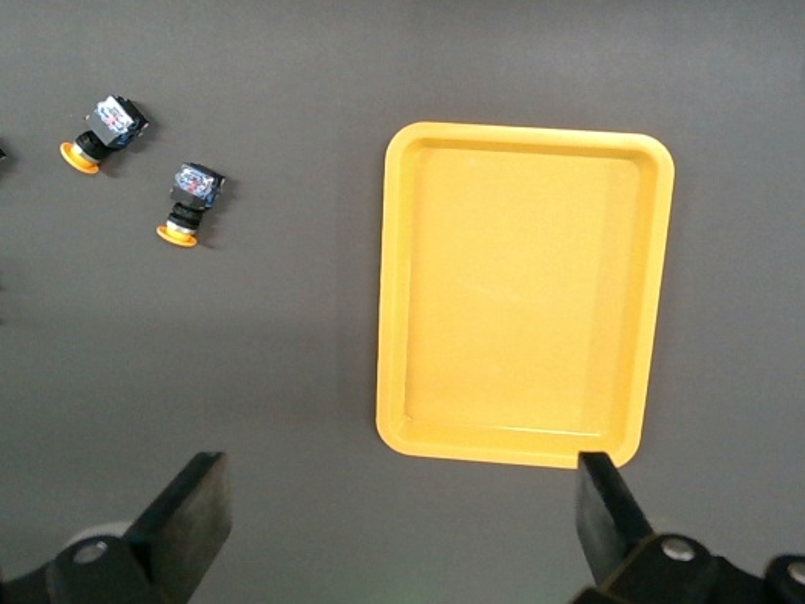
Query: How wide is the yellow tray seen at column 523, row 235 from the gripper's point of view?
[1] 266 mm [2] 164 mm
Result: 1
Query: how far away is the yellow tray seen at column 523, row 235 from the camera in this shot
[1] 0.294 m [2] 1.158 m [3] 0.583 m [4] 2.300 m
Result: 3
